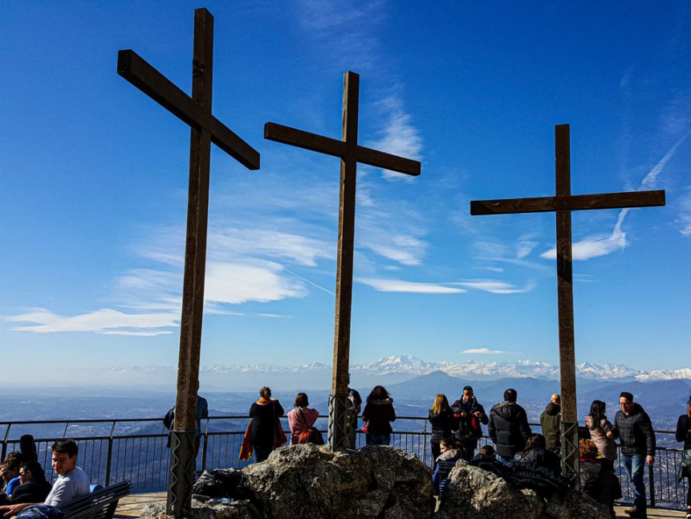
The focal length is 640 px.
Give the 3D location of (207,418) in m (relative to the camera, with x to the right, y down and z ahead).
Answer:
(-2.29, 2.64, 10.60)

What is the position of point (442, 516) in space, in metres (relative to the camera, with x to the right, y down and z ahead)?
(1.22, 3.24, 8.04)

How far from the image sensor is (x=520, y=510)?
7885mm

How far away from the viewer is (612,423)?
35.3 ft

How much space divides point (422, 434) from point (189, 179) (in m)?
8.50

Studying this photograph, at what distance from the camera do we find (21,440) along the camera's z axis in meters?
10.1

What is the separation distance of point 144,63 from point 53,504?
4422 mm

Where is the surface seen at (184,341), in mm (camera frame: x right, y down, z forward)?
(-1764, 903, 7030)

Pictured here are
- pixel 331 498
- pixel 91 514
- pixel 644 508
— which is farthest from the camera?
pixel 644 508

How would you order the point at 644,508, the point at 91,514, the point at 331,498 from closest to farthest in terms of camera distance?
1. the point at 91,514
2. the point at 331,498
3. the point at 644,508

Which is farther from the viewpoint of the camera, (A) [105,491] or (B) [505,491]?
(B) [505,491]

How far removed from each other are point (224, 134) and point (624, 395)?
731 centimetres

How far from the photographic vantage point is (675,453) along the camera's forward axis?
38.6 feet

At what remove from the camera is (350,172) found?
8.90 metres

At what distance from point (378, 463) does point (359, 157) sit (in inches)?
163

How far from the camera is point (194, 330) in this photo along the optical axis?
7045 mm

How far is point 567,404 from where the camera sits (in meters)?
8.73

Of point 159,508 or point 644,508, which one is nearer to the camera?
point 159,508

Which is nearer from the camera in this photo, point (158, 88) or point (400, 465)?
point (158, 88)

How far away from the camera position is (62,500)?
6269mm

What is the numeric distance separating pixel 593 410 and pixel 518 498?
11.2 ft

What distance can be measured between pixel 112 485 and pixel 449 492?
409 cm

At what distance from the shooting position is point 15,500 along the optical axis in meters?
6.86
